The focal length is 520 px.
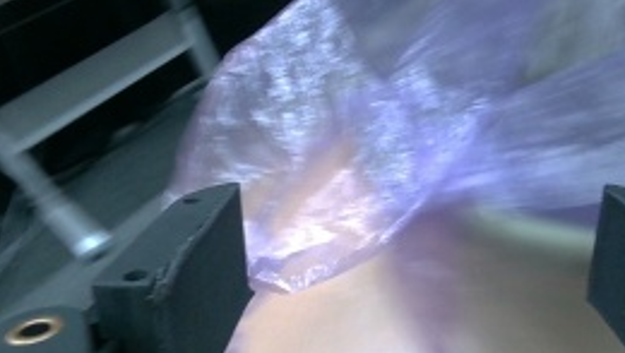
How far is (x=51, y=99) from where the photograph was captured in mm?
1811

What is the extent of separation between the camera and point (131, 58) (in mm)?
1961

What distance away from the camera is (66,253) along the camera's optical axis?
1.685 m

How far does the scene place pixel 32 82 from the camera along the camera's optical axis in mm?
1879

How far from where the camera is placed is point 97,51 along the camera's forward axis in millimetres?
1983

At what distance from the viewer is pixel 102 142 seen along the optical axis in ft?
6.961

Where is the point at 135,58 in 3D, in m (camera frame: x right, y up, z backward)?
(-0.615, 0.413, -1.968)

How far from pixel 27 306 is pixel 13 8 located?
3.048 ft

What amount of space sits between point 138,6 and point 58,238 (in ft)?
2.901

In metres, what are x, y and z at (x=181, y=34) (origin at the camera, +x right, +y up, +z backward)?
(-0.478, 0.525, -2.058)

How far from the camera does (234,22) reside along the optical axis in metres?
2.126

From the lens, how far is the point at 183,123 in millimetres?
2127

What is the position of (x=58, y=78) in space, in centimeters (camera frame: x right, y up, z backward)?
(-82.4, 31.9, -185.2)

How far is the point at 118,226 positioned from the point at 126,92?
0.674 m

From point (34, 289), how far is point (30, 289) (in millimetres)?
18

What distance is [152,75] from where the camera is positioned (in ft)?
7.232
